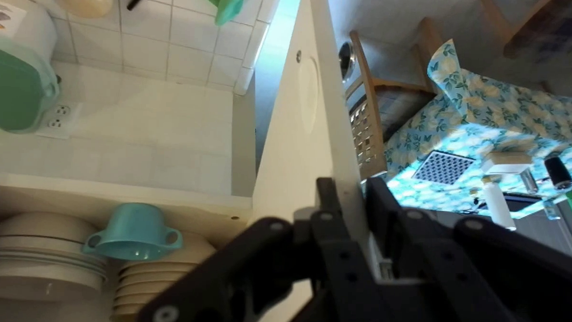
Operator: I need to know which is nearer the camera, the blue cup at (135, 231) or the point at (375, 40).
Robot: Pretty sure it's the blue cup at (135, 231).
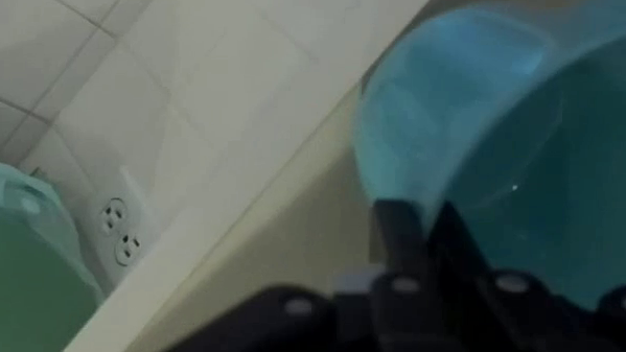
Operator: I need to know which is nearer the camera, the blue cup at (590, 145) or the point at (94, 51).
Robot: Pretty sure it's the blue cup at (590, 145).
